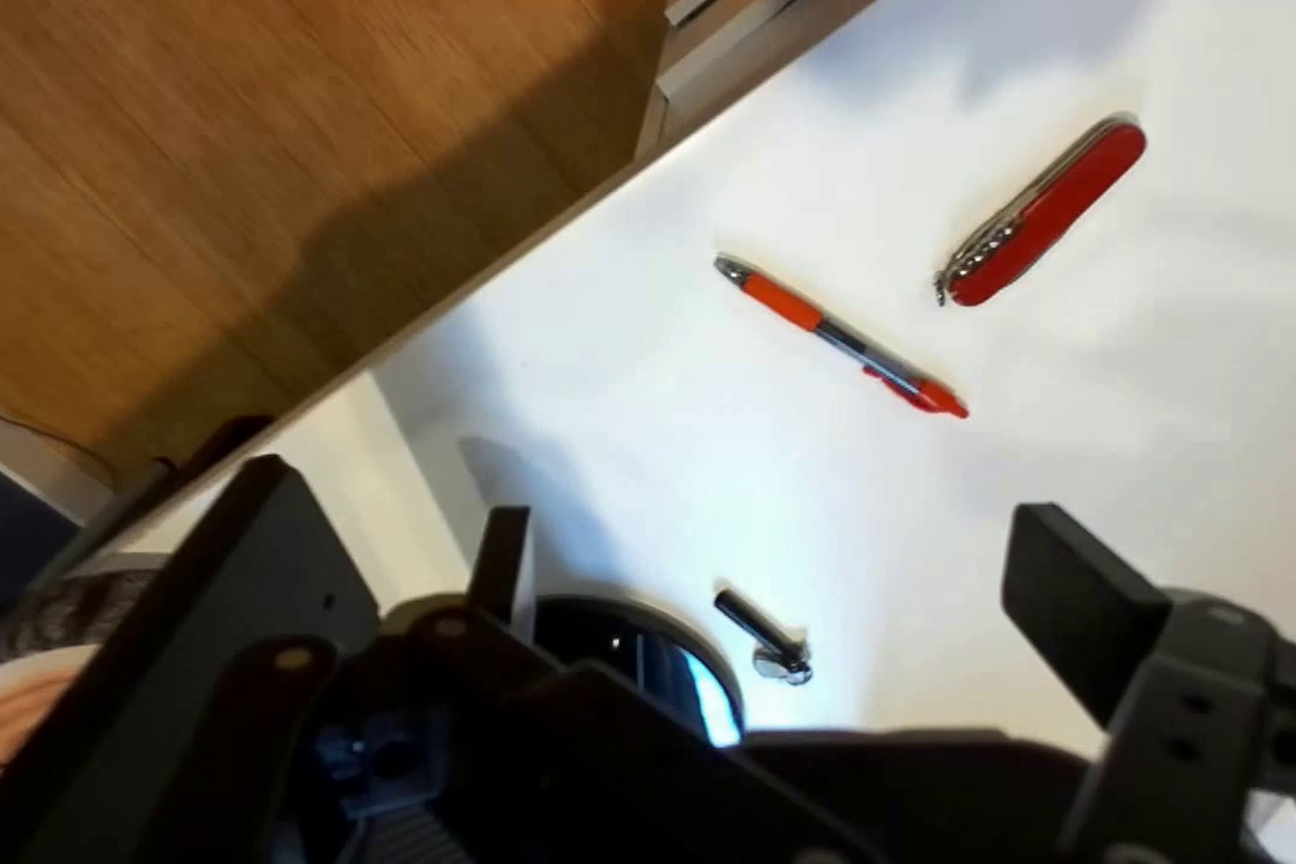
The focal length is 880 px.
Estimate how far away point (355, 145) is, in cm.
116.8
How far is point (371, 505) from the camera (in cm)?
48.7
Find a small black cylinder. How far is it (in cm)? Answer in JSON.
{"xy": [755, 628], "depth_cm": 50.5}
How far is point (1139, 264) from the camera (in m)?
0.375
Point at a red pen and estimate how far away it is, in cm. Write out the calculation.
Location: (845, 336)
Opposite edges: (714, 262), (965, 417)
Size in the image = √((965 - 714)² + (417 - 262)²) = 295 px
True size ≈ 14.2 cm
Depth = focal length · true size / size in the image = 880 · 14.2 / 295 = 42.4 cm
